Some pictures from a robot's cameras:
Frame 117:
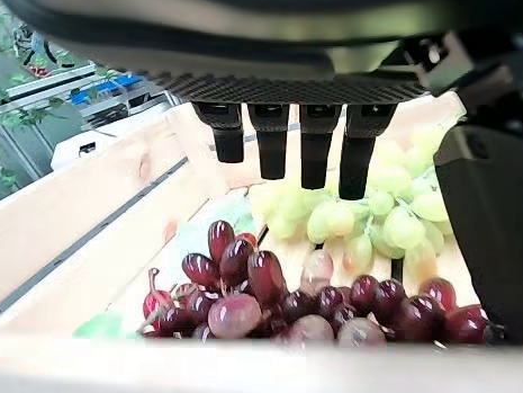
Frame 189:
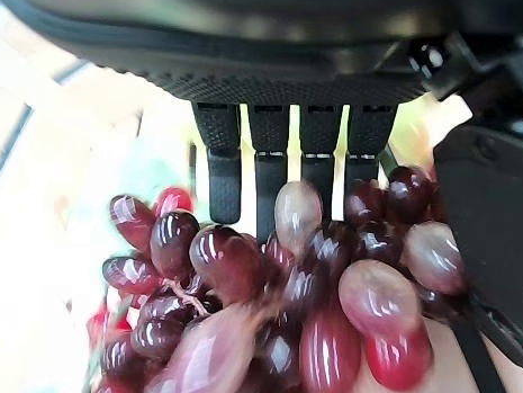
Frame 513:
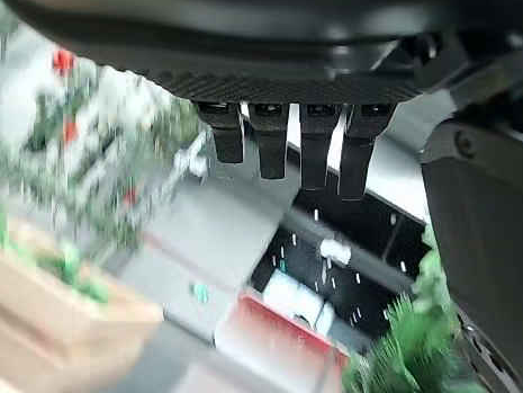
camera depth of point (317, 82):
73 millimeters
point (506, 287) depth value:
62 millimeters
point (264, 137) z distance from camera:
141 millimeters
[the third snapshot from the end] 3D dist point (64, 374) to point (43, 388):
12 millimeters
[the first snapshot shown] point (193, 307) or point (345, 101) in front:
point (345, 101)
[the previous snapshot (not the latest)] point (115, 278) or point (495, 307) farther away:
point (115, 278)
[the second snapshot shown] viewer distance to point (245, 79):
72 millimeters
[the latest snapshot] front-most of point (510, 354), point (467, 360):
point (510, 354)
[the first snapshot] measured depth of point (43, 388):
93 millimeters
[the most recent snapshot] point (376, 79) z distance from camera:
69 millimeters
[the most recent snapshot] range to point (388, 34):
51 millimeters
